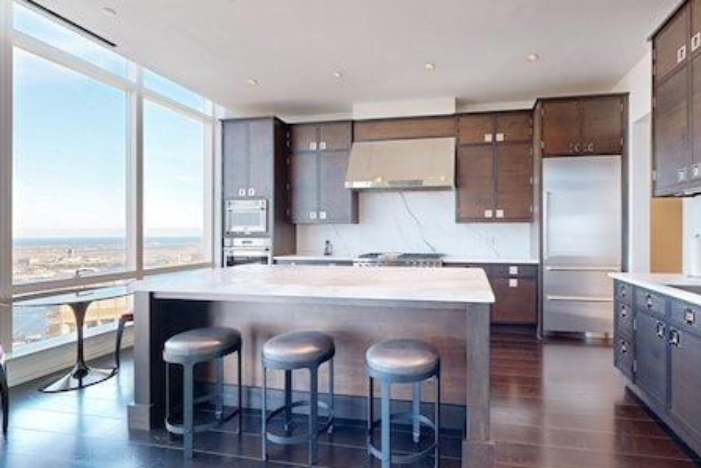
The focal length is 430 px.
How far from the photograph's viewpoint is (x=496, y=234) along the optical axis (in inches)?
214

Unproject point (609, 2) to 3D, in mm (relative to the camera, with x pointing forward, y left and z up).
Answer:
(3009, -1849, 1650)

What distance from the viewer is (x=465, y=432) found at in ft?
7.91

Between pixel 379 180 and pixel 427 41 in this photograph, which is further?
pixel 379 180

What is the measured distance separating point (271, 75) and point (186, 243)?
240cm

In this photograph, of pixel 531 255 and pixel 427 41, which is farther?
pixel 531 255

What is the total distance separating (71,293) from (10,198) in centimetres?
90

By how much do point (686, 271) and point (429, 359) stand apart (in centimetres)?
245

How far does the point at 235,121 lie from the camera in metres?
5.61

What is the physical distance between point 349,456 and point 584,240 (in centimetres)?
345

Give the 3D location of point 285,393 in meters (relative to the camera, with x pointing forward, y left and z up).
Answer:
(2.74, 0.41, -1.01)

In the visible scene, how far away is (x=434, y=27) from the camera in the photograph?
11.2ft

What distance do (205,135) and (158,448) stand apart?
4317 mm

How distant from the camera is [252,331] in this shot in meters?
2.92

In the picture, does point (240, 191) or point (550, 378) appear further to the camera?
point (240, 191)

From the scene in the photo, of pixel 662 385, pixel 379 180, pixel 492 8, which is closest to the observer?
pixel 662 385

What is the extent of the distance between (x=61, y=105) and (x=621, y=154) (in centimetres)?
545

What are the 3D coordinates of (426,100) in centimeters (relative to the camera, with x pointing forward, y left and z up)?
(527, -94, 164)

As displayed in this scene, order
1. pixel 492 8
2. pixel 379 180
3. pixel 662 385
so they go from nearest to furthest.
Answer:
pixel 662 385, pixel 492 8, pixel 379 180

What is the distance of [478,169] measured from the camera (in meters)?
5.18

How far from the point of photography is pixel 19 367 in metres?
3.51

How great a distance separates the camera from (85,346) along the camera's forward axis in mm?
4077

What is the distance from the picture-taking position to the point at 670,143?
10.1ft
